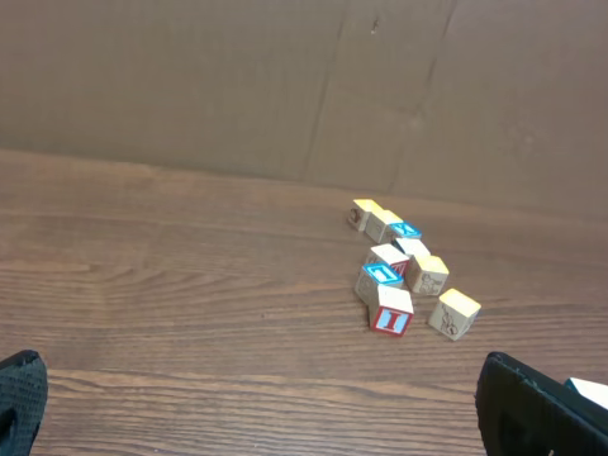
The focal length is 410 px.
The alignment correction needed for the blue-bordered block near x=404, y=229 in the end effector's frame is 17 cm to the right and 14 cm down.
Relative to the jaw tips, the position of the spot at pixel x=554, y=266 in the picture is higher.
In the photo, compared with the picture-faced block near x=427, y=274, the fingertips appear lower.
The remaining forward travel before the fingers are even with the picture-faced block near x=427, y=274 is 28 cm.
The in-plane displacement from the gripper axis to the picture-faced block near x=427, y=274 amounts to 17 cm to the right and 15 cm down.
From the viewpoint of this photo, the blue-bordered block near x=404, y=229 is 48 cm away.
